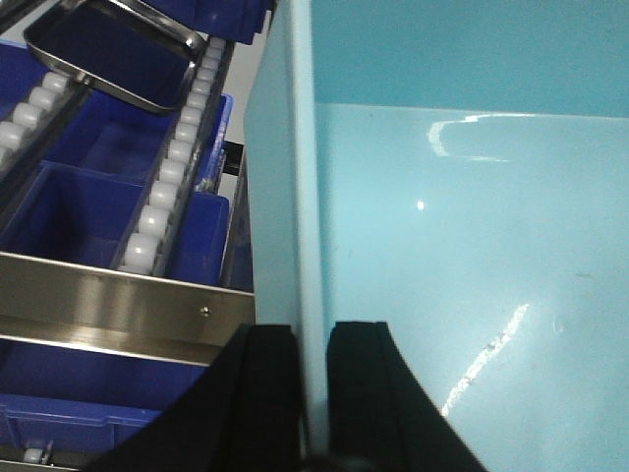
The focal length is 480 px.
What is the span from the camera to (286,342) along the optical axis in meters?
0.108

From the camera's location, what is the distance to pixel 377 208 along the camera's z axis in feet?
0.713

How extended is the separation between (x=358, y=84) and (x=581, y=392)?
165mm

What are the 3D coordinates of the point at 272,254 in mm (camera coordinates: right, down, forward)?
(-9, 12, 147)

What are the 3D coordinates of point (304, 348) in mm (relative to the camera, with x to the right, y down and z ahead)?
(0, 29, 105)

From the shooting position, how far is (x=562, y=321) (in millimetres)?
218

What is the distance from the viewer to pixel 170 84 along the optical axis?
649 millimetres

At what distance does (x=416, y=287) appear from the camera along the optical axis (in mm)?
206

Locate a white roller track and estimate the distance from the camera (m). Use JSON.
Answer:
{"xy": [172, 177], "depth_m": 0.498}

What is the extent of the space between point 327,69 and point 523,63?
8.9 cm

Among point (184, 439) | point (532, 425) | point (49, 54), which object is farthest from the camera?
point (49, 54)

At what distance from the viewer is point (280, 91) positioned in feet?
0.443

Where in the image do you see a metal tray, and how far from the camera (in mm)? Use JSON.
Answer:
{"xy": [109, 50], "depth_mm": 624}

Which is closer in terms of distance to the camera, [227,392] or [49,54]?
[227,392]

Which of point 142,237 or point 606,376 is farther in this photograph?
point 142,237

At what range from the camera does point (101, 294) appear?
386 millimetres

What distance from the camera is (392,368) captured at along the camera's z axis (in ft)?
0.318

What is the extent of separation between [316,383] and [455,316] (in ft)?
0.409

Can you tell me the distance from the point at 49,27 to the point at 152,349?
1.390 feet
